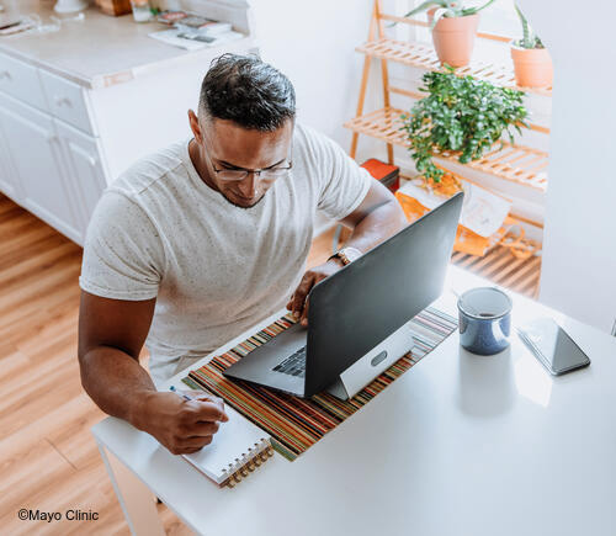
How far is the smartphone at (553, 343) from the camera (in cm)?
132.2
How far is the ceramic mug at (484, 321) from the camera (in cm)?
131.9
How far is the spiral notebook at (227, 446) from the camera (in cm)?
113.9
